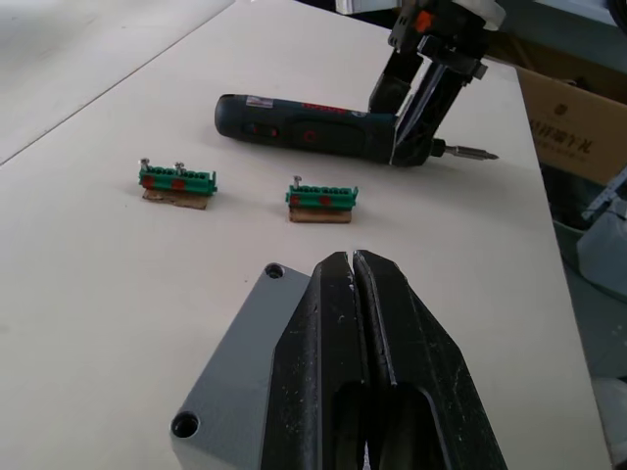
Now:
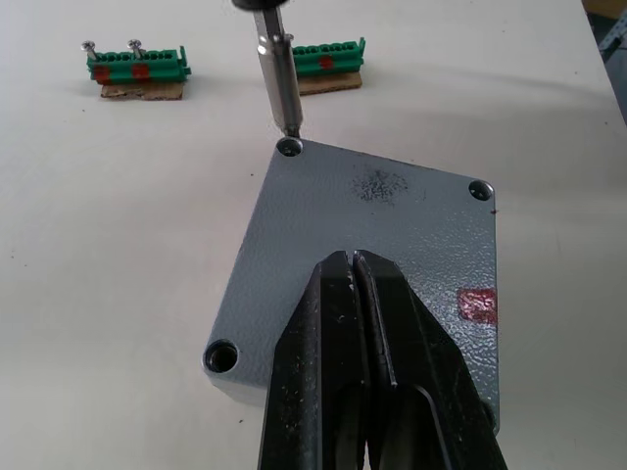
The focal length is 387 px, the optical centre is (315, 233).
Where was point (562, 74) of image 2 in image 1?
[520, 238]
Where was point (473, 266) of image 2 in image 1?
hidden
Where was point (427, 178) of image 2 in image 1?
hidden
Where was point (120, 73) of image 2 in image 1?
[161, 183]
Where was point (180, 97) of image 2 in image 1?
[204, 208]
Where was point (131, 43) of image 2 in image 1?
[177, 164]
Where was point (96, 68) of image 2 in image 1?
[145, 176]
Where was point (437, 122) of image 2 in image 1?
[407, 262]
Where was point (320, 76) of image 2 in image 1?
[318, 210]
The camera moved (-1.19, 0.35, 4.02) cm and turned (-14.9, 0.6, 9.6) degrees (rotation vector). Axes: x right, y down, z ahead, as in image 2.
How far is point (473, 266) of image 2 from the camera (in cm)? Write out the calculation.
In image 1: hidden, so can't triangulate
Depth: about 10.7 cm
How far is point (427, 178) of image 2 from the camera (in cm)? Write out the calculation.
In image 1: hidden, so can't triangulate
Depth: about 12.1 cm
